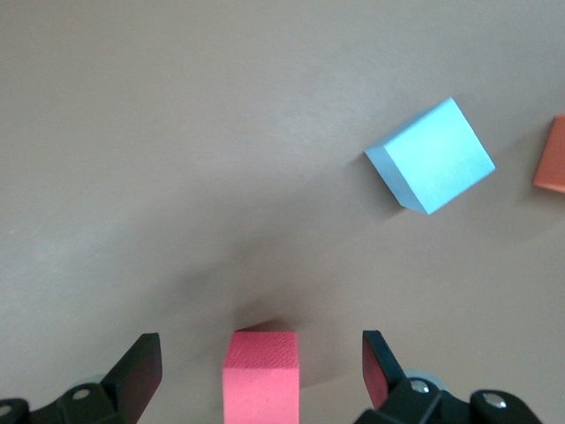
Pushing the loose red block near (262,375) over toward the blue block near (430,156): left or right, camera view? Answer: right
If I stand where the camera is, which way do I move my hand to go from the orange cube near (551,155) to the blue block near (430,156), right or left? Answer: left
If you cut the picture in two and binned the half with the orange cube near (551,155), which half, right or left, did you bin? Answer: right
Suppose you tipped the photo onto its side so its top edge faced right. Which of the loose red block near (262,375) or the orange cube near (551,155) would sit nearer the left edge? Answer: the loose red block
